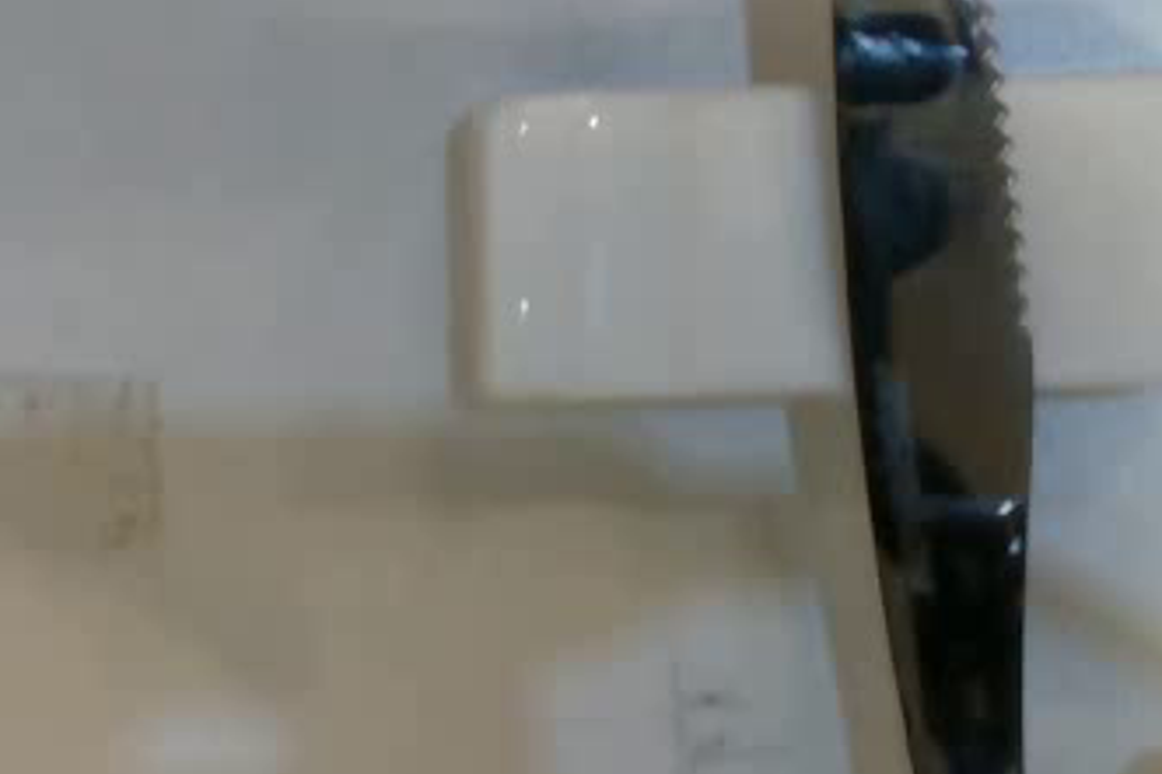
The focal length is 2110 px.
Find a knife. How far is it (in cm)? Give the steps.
Location: (932, 250)
Opposite edges: (863, 429), (1031, 417)
Size in the image = sqrt((1031 - 863)^2 + (429 - 417)^2) = 168 px
True size ≈ 1.6 cm
Distance from the camera = focal length * true size / size in the image = 2110 * 1.6 / 168 = 20.1 cm
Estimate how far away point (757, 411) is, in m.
0.23
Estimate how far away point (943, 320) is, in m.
0.21
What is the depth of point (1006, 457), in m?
0.21
